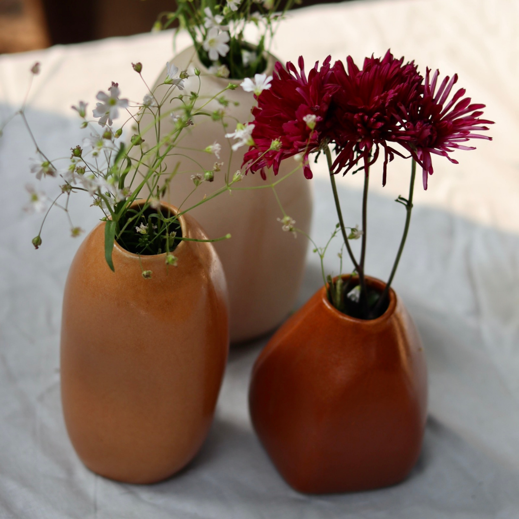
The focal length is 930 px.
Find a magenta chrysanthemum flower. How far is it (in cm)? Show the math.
Pixel: (370, 108)
Edges: (344, 174), (392, 54)
Apparent size = √((392 - 344)² + (174 - 54)²) = 129 px
Real size ≈ 6.3 cm
Distance from the camera = focal length · real size / apparent size = 930 · 6.3 / 129 = 45.4 cm
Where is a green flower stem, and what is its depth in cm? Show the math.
Pixel: (404, 235)
Edges: (374, 312), (415, 162)
Apparent size = √((415 - 374)² + (312 - 162)²) = 156 px
Real size ≈ 8.4 cm
Distance from the camera = focal length · real size / apparent size = 930 · 8.4 / 156 = 50.1 cm
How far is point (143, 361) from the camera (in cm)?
50.4
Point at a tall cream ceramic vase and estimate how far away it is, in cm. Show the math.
Pixel: (240, 211)
Edges: (188, 48), (280, 322)
Apparent size = √((280 - 188)² + (322 - 48)²) = 289 px
Real size ≈ 18.7 cm
Distance from the camera = focal length · real size / apparent size = 930 · 18.7 / 289 = 60.2 cm
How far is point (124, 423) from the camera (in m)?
0.530
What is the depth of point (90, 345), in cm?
50.7
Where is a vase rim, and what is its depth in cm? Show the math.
Pixel: (207, 72)
Edges: (176, 56), (273, 66)
Apparent size = √((273 - 176)² + (66 - 56)²) = 98 px
Real size ≈ 6.3 cm
Distance from the camera = focal length · real size / apparent size = 930 · 6.3 / 98 = 59.8 cm
